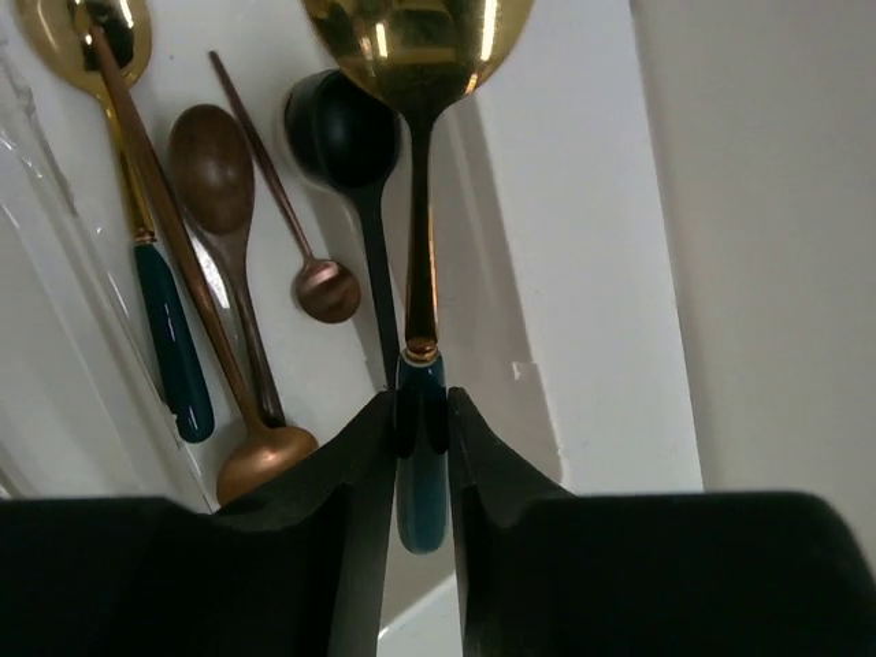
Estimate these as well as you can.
How far away from the fingertips is the brown spoon at pixel (211, 163)? Give it in cm.
Approx. 13.1 centimetres.
How far do the fingertips need to slide left or right to match up with the black spoon at pixel (342, 133)? Give it in cm.
3.2 centimetres to the left.
how far forward along the gripper's pointing direction is the black spoon at pixel (342, 133) relative to the finger tips
Give it in cm.
Approx. 11.1 centimetres.
